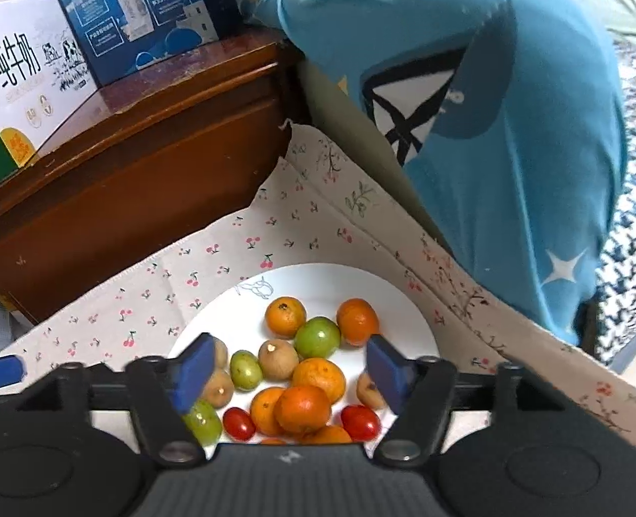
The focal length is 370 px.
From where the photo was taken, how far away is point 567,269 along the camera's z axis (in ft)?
0.49

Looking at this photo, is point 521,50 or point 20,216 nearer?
point 521,50

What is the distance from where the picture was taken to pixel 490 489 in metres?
0.04

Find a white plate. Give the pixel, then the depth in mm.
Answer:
(400,302), 273 mm

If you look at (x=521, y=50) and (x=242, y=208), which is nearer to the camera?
(x=521, y=50)

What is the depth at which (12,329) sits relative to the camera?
1.797 ft

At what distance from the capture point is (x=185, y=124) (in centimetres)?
35.0

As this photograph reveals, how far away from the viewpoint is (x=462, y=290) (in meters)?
0.21

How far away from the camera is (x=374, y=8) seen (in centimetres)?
16.7

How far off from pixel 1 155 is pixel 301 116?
0.33m

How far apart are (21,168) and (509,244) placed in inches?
16.85

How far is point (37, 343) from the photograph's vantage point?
342mm

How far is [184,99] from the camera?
0.32 metres

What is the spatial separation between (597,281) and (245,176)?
358mm

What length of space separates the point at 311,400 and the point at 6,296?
18.15 inches

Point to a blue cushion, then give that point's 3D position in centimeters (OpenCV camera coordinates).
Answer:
(486, 115), at (6.8, -5.6, 13.3)

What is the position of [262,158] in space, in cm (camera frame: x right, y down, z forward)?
(-6.0, -11.1, 40.6)

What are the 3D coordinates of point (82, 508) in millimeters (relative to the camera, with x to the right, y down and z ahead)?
(-32, 36, 37)

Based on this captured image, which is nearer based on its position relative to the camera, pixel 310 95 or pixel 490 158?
pixel 490 158
